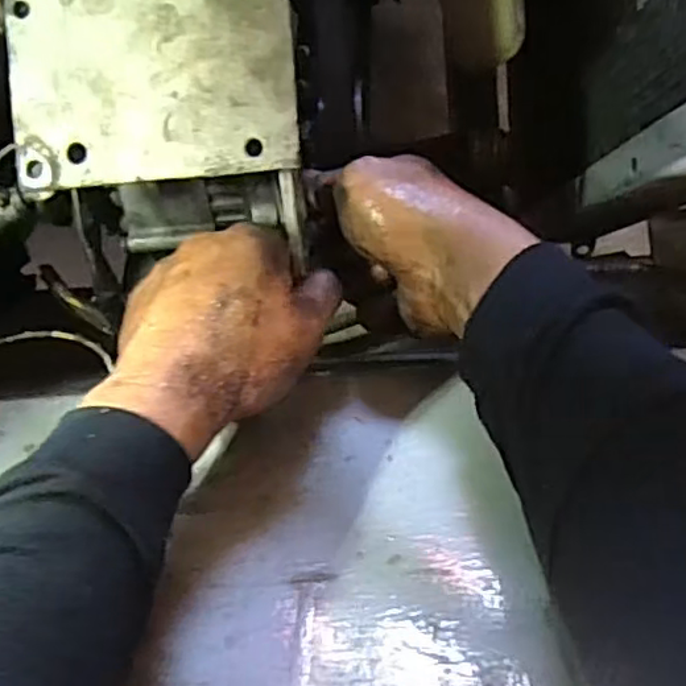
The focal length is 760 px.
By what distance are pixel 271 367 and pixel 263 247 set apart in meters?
0.057

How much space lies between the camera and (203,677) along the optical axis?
0.311 m

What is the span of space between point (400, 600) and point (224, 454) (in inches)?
4.97

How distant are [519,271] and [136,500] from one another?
0.594 ft

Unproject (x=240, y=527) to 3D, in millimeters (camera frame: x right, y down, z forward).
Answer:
(-50, 90, 364)

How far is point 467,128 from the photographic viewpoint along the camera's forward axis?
0.774 metres

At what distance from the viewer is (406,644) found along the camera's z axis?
1.023 ft

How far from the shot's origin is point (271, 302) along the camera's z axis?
1.119 ft

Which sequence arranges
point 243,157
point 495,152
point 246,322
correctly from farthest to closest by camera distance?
point 495,152
point 243,157
point 246,322

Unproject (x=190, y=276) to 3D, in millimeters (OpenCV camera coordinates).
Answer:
(-70, -30, 347)

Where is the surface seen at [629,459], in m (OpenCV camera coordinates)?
(0.095, 0.039, 0.254)

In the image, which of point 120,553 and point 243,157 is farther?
point 243,157

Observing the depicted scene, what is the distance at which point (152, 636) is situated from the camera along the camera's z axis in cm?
32.4

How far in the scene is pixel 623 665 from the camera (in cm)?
23.3

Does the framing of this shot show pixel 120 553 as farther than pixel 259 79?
No

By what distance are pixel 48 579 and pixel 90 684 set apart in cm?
3.9

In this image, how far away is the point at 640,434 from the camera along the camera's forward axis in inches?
10.18

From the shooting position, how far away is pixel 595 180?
49.6 centimetres

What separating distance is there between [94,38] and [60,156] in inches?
2.34

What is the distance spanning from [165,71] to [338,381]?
18.7cm

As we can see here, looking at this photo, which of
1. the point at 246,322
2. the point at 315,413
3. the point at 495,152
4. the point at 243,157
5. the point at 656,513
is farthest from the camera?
the point at 495,152

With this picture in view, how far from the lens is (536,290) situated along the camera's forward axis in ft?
1.017

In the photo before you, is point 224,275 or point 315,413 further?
point 315,413
